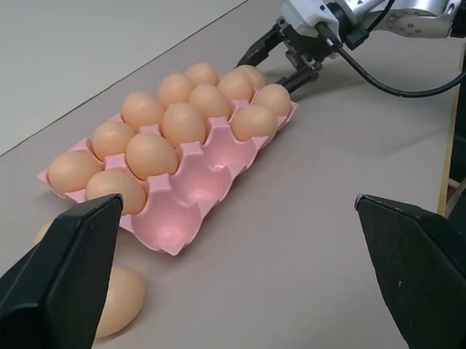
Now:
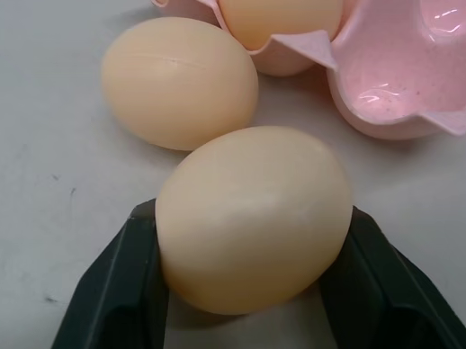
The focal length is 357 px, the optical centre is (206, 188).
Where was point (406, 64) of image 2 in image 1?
[175, 216]
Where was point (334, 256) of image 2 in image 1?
[130, 307]
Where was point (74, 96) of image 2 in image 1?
[22, 249]
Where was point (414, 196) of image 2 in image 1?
[176, 276]
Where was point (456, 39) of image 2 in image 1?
[191, 205]
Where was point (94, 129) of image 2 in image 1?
hidden
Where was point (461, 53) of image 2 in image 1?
[193, 211]
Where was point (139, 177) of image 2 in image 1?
hidden
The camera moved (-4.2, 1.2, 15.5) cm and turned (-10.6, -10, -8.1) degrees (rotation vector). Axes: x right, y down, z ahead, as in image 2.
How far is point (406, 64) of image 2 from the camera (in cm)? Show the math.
In image 1: (175, 216)
Lens distortion: small
With the camera's turn undone = (175, 216) rotated by (10.6, 10, 8.1) degrees = (238, 150)
Shift in x = 238 - 406 = -168 px
Pixels from centre = 238 - 206 = 32 px
Depth = (focal length * move right - pixels from centre * move ahead) / shift = (357 * (-4.2) - 32 * 15.5) / (-168) = (-1499.4 - 496) / (-168) = -1995.4 / (-168) = 11.9 cm
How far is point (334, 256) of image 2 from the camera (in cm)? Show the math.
In image 1: (130, 307)
Lens distortion: small
With the camera's turn undone = (130, 307) rotated by (10.6, 10, 8.1) degrees = (185, 229)
Shift in x = 185 - 334 = -149 px
Pixels from centre = 185 - 206 = -21 px
Depth = (focal length * move right - pixels from centre * move ahead) / shift = (357 * (-4.2) - (-21) * 15.5) / (-149) = (-1499.4 - (-325.5)) / (-149) = -1173.9 / (-149) = 7.9 cm
